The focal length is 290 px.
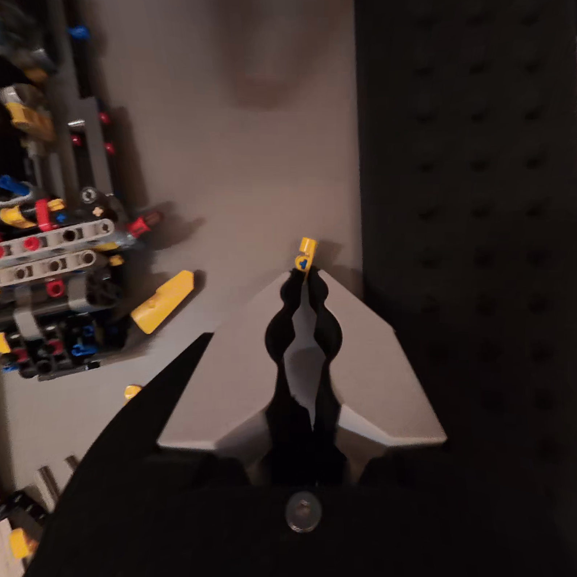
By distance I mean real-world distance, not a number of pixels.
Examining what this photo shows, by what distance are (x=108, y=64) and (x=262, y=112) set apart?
8.8 centimetres

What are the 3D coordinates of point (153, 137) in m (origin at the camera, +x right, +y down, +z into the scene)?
(-0.071, -0.080, 0.169)

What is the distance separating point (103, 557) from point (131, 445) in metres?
0.02

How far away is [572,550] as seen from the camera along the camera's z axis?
113 mm

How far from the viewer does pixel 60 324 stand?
0.435 ft

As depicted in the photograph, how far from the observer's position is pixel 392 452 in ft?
0.19

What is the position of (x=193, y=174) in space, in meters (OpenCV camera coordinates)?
(-0.050, -0.059, 0.165)

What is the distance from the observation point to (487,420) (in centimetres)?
12.0

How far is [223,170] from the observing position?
0.16m

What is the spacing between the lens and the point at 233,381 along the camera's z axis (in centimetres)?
7.8

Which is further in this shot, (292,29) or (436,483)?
(292,29)

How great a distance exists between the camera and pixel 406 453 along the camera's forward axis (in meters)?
0.06

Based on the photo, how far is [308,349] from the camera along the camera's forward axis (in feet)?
0.50

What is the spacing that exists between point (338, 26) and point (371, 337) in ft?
0.55

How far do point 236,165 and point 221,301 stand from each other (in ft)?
0.24

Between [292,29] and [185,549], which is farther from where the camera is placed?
[292,29]

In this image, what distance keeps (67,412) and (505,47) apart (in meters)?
0.28

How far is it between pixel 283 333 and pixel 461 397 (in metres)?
0.09

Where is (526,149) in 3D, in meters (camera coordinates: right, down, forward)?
(0.106, -0.061, 0.128)

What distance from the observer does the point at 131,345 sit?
0.529 ft
